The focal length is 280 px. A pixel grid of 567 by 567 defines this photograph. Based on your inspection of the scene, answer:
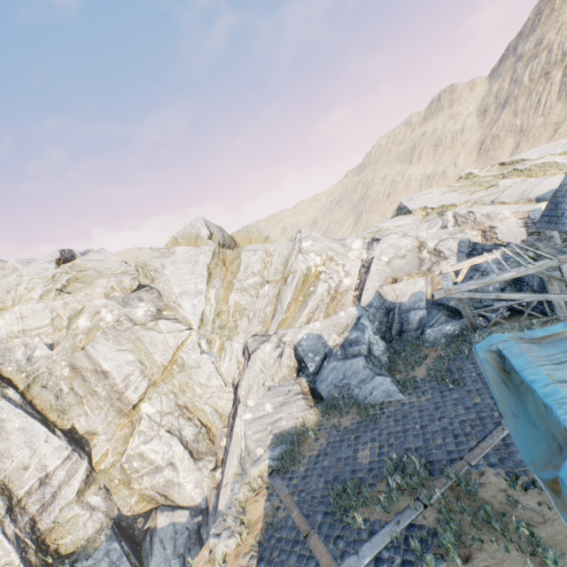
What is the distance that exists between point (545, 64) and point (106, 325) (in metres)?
85.9

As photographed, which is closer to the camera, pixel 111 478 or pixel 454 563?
pixel 454 563

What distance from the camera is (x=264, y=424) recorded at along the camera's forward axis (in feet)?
36.0

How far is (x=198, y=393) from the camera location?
59.2 ft

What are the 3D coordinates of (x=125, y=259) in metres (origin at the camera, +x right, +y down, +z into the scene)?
(-39.99, -6.16, 71.69)

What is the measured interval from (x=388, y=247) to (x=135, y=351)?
17.8m

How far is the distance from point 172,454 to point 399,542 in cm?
1486

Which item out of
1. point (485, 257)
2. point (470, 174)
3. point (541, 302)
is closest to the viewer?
point (485, 257)

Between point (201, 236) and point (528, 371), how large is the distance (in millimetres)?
23209

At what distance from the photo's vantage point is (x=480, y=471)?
6223mm

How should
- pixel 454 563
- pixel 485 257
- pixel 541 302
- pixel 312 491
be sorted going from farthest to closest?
pixel 541 302, pixel 485 257, pixel 312 491, pixel 454 563

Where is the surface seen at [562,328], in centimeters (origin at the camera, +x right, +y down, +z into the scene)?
(460, 74, 468)

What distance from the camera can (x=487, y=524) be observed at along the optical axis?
5254mm

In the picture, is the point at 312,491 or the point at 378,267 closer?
the point at 312,491

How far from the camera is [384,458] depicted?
7.70m

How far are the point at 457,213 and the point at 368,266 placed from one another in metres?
6.41

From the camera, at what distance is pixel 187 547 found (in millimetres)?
14688

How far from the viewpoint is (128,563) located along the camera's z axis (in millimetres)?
14492

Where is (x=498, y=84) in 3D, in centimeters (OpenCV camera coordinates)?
(5499, -5091, 7256)

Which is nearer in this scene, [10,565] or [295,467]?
[295,467]

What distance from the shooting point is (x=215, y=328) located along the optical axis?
19812mm

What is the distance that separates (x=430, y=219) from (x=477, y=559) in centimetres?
2253

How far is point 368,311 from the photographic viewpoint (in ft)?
51.2
